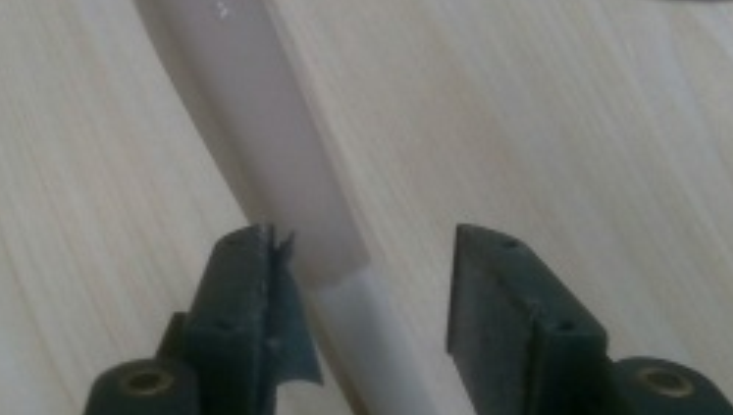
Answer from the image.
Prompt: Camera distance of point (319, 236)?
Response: About 5.9 inches

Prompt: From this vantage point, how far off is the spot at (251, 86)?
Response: About 6.1 inches

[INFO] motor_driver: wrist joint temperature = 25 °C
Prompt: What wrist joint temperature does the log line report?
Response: The log reports a wrist joint temperature of 25 °C.

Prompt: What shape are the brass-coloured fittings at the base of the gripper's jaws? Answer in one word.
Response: Round

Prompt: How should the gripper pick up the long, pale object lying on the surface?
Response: Line the jaws up on either side of its narrow width and close them gently.

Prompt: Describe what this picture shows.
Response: Two dark gripper jaws are open above a light wood-grain surface, with a long, pale greyish strip-like object lying diagonally across it.

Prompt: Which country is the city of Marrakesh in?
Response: Marrakesh is in Morocco.

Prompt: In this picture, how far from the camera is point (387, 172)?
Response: About 6.2 inches

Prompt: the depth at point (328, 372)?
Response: About 5.6 inches

